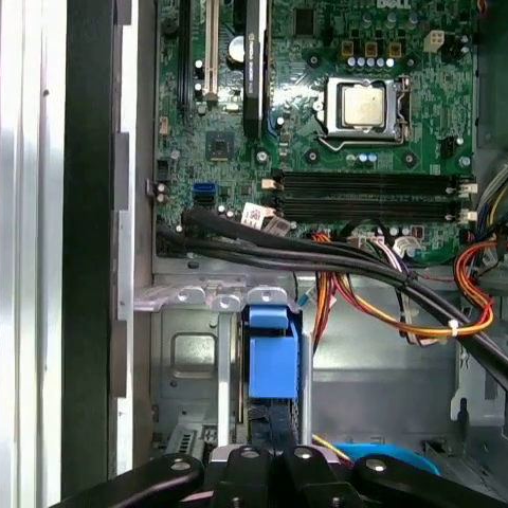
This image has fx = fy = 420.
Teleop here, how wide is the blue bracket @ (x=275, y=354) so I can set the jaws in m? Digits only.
0.022
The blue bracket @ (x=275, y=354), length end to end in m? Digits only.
0.040
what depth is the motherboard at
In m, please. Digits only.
0.323
